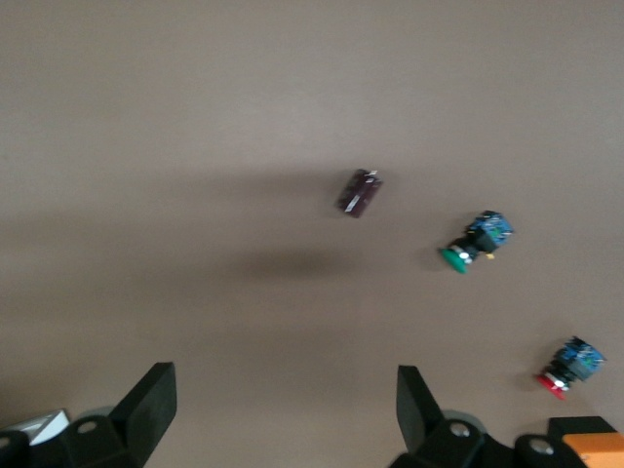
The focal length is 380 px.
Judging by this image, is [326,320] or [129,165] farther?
[326,320]

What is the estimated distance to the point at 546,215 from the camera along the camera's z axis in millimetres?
458

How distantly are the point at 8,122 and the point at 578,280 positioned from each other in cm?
70.9

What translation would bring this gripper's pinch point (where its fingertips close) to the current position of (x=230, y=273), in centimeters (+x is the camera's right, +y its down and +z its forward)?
(-9.3, -1.3, 30.2)

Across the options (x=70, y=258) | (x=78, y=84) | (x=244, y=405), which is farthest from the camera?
(x=244, y=405)

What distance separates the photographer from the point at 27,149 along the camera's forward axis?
427 mm

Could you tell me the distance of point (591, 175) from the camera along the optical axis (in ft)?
1.469

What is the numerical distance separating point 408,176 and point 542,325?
0.887ft

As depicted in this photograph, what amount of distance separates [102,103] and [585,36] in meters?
0.540

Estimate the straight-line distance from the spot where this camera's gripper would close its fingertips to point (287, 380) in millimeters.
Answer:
364

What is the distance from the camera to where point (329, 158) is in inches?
17.19

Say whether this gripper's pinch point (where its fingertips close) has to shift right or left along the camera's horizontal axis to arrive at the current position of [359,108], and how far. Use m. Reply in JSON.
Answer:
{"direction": "right", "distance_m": 0.061}

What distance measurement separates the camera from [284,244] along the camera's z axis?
459 millimetres

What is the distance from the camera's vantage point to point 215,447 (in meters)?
0.523

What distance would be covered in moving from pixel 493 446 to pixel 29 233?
0.527m

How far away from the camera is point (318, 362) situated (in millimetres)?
496

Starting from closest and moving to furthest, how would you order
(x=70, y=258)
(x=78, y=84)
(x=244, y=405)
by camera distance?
(x=78, y=84), (x=70, y=258), (x=244, y=405)

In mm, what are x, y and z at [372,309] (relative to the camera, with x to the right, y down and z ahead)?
(74, 94, 481)

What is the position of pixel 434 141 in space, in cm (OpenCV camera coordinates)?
(13.9, -10.8, 43.5)

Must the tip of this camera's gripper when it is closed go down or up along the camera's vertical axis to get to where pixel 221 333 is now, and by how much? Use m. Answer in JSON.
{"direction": "down", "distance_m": 0.067}

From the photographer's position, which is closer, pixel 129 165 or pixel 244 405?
pixel 129 165

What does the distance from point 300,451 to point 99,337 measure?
0.313m

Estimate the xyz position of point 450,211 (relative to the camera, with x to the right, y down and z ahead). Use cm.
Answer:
(16.4, -2.9, 45.4)

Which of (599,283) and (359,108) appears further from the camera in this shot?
(599,283)

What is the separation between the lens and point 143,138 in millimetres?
427

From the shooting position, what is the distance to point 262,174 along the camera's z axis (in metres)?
0.439

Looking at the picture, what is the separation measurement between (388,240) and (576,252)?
24.0cm
